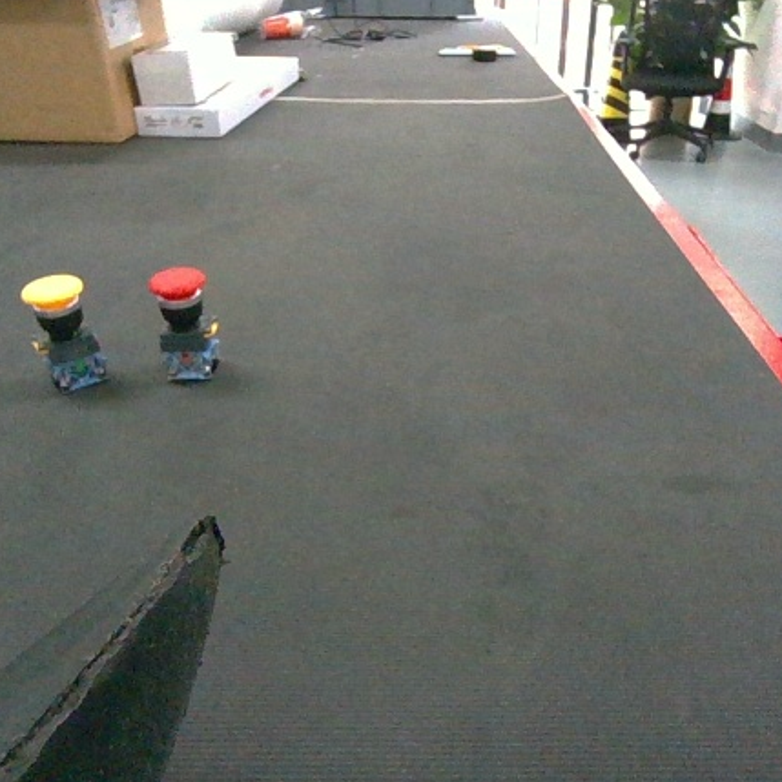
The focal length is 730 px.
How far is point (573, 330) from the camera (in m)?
0.62
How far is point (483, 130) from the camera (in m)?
1.23
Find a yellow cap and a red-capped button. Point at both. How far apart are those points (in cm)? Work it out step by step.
Yellow cap: at (51, 294), depth ≈ 49.1 cm
Red-capped button: at (172, 285), depth ≈ 50.3 cm
Offset in the image plane ≈ 7.7 cm
Depth offset = 50.3 - 49.1 = 1.2 cm
Total distance = √(offset in the image plane² + depth offset²) = √(7.7² + 1.2²) = 7.8 cm
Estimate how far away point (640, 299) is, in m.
0.68
